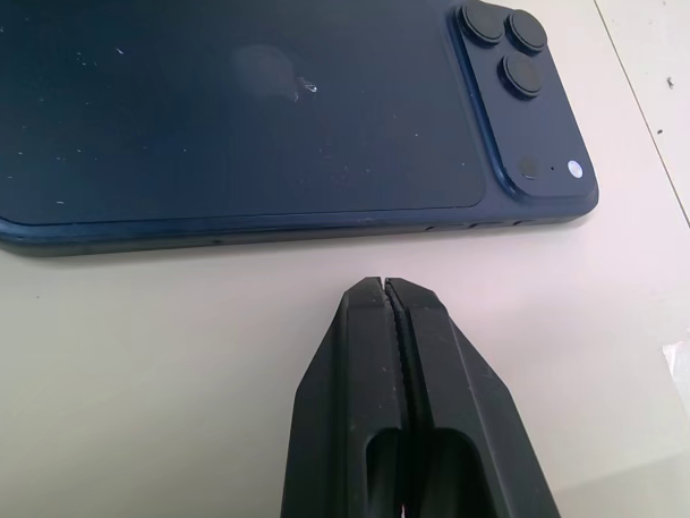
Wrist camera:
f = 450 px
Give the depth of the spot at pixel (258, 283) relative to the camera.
roughly 9.7 cm
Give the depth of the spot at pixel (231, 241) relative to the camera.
roughly 9.5 cm
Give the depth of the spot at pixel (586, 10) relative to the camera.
roughly 18.7 cm
